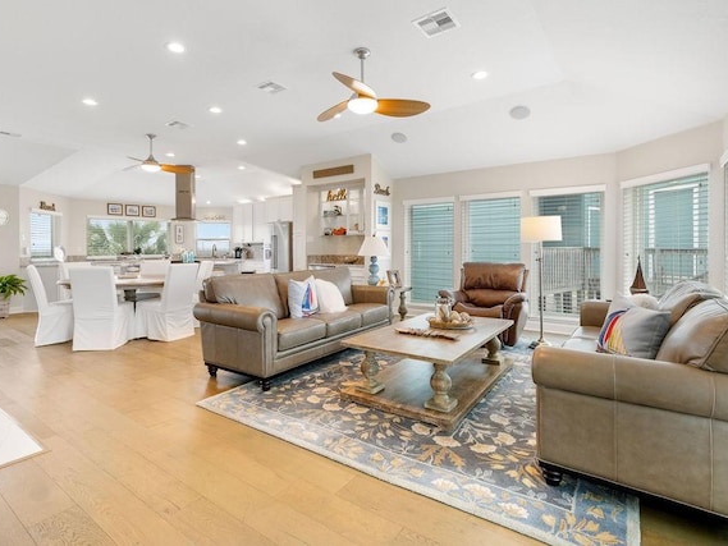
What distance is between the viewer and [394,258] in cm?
710

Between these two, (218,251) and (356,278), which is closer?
(356,278)

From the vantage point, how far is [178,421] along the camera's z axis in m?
2.63

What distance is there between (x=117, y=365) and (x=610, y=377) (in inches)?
170

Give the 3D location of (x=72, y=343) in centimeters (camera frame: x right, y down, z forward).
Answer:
(-380, 91, 483)

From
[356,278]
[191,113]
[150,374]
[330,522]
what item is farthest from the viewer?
[356,278]

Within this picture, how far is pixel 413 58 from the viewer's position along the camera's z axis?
3.63m

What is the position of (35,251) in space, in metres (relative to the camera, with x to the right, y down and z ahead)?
(-6.97, -0.46, 7.84)

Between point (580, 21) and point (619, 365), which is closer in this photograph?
point (619, 365)

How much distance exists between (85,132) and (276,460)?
5.93 meters

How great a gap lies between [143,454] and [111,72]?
3.75 meters

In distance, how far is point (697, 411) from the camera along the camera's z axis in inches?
62.5

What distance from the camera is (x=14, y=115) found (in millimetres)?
4869

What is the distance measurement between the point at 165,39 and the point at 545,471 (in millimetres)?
4206

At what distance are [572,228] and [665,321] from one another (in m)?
4.03

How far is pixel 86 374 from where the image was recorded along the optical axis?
362 centimetres

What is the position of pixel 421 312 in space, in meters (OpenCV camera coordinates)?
(1.01, 0.70, 6.86)

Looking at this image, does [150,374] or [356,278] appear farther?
[356,278]

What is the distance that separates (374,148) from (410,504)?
537 cm

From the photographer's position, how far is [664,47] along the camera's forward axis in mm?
2915

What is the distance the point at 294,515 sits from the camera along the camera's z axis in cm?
171

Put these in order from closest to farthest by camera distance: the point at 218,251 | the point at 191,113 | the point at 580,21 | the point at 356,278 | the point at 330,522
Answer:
the point at 330,522
the point at 580,21
the point at 191,113
the point at 356,278
the point at 218,251

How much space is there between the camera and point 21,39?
3223 mm
